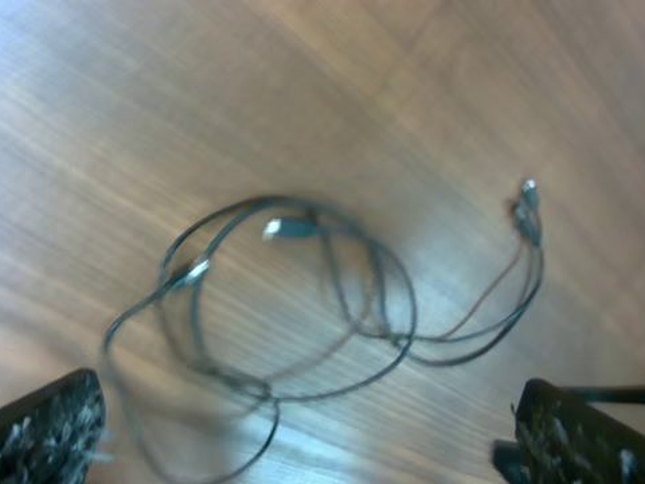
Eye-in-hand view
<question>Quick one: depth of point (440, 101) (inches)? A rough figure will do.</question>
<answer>13 inches</answer>
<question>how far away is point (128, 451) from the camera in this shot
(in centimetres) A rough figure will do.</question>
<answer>31 centimetres</answer>
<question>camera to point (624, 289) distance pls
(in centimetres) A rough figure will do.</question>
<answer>49 centimetres</answer>
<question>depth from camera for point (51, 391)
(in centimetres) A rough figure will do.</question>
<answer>8 centimetres</answer>
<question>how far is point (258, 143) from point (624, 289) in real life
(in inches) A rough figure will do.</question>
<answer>18 inches</answer>
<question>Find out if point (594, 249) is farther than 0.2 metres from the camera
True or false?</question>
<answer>true</answer>
